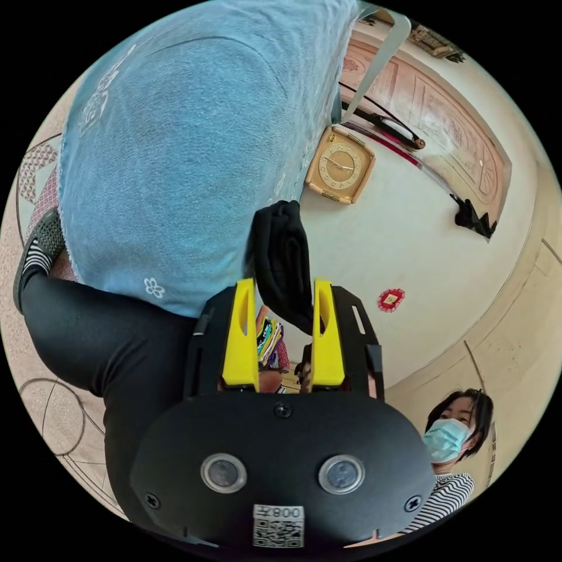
Compute the depth of the point at (245, 198) in camera coordinates. Give it in centimeters. Roughly is fine.
11 cm

Estimate the camera's range to the point at (148, 211). Give it in centimeters. Roughly is fine.
7 cm

Distance between the point at (245, 198) and the point at (363, 206) please
Give it in centimeters. Roughly is fine.
106 cm

Nearer to camera: the point at (412, 286), or the point at (363, 206)?
The point at (363, 206)

Who is nearer to the camera, the point at (238, 266) or the point at (318, 224)?
The point at (238, 266)

